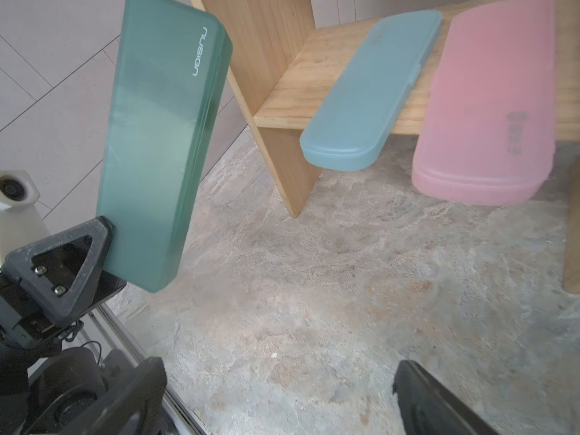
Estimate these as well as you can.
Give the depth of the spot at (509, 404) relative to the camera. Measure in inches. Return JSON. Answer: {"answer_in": 10.3}
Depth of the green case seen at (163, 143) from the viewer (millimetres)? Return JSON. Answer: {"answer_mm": 183}
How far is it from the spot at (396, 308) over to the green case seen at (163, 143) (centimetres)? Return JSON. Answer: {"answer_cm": 34.3}
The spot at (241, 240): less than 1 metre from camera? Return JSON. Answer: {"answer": true}
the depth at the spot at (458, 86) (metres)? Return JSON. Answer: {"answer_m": 0.214}
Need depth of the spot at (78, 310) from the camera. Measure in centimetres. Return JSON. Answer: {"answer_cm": 18.8}
